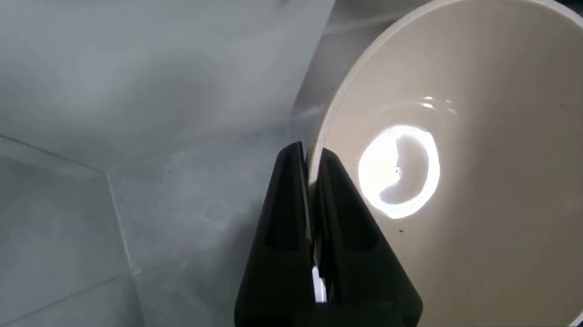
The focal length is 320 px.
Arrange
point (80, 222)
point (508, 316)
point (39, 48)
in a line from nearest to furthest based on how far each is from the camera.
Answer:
point (508, 316) < point (39, 48) < point (80, 222)

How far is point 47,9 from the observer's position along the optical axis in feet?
0.760

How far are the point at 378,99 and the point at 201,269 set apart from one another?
0.661 m

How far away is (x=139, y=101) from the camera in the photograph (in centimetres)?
41.3

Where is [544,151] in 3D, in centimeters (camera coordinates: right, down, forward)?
(12.6, -0.6, 15.8)

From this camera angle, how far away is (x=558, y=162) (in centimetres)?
15.4

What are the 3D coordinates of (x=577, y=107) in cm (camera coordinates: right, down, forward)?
(12.8, -2.5, 14.3)

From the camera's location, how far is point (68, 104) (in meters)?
0.363

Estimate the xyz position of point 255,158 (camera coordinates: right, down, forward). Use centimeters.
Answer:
(-8.7, -1.1, 76.0)

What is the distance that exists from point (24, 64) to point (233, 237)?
0.530 meters

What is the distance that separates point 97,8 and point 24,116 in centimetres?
20.5

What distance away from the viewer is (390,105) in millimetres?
163

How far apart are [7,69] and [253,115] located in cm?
37.8

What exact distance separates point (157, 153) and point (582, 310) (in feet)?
2.193

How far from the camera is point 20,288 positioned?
0.373 m

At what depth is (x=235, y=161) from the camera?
749 millimetres

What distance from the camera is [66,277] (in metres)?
0.466

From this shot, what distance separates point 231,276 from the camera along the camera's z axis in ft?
2.345

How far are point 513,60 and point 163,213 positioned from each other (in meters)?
0.698

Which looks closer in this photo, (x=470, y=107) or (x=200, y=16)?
(x=470, y=107)

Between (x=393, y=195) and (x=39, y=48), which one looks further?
(x=39, y=48)

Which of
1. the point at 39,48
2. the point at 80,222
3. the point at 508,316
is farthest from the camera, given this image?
the point at 80,222
